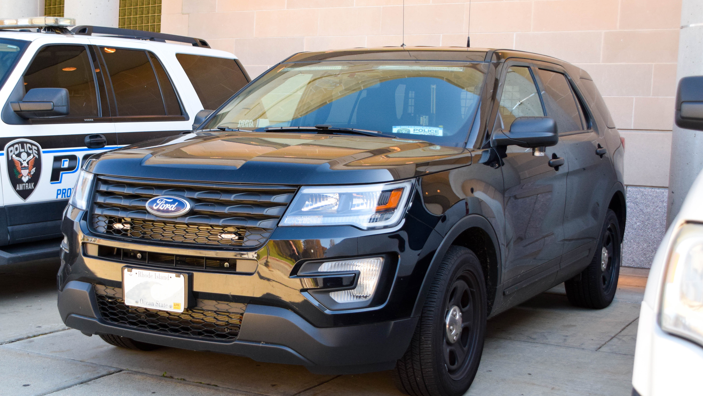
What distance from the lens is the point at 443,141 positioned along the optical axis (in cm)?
403

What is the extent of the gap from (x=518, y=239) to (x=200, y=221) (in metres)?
1.83

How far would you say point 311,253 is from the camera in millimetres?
3162

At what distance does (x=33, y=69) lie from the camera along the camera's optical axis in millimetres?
5534

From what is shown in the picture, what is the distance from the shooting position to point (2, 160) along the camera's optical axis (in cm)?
513

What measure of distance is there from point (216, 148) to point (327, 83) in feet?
3.57

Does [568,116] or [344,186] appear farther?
[568,116]

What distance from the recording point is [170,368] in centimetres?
414

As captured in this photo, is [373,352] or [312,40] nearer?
[373,352]

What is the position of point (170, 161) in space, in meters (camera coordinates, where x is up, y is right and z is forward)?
(0.16, -0.81, 3.53)

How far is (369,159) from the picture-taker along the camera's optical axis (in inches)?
136

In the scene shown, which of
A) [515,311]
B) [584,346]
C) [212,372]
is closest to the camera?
[212,372]

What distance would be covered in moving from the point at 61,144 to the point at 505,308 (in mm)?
3267

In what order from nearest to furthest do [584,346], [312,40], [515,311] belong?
1. [584,346]
2. [515,311]
3. [312,40]

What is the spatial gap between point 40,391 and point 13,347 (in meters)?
0.85

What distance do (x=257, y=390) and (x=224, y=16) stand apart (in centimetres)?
816

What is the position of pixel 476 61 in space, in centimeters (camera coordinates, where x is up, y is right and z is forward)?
(77, 71, 447)

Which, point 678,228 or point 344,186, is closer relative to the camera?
point 678,228

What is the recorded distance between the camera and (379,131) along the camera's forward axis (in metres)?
4.15

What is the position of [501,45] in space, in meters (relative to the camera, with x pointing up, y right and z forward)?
(1.78, 1.76, 9.25)

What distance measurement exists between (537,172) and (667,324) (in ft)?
9.29

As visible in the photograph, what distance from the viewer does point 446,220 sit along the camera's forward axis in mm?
3517

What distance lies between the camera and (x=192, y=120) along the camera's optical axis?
6673 millimetres
